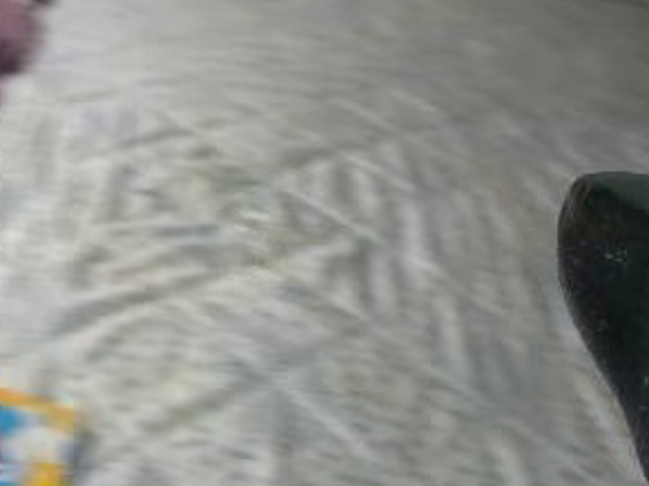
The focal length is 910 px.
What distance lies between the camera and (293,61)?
989mm

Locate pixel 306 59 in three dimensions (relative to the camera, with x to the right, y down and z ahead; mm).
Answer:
(-21, -206, 1005)

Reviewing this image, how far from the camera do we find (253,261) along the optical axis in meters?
0.643

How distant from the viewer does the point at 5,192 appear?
0.647 metres

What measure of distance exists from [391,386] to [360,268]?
12.4 centimetres

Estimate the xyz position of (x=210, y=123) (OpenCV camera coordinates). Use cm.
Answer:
(-10.5, -10.9, 81.7)

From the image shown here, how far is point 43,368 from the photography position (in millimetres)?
508

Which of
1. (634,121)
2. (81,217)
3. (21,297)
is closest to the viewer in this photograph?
(21,297)

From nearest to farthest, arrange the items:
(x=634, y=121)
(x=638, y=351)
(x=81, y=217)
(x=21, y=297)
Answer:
(x=638, y=351) → (x=21, y=297) → (x=81, y=217) → (x=634, y=121)

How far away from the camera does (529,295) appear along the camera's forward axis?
0.688 metres

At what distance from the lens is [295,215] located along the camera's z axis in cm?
71.4

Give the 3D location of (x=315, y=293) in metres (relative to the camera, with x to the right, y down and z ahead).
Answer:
(-0.008, 0.033, 0.629)

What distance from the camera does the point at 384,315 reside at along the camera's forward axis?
0.627 meters

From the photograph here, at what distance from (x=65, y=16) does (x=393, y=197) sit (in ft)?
1.462

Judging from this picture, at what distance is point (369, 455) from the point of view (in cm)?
51.3

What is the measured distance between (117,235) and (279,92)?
0.327 metres

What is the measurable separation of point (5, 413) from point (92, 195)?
0.246m

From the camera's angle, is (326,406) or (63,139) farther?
(63,139)

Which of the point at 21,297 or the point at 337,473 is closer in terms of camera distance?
the point at 337,473

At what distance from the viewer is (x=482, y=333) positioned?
636 millimetres

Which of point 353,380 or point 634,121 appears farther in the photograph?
point 634,121

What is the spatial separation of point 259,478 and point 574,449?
191mm

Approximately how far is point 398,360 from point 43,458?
23.4 cm
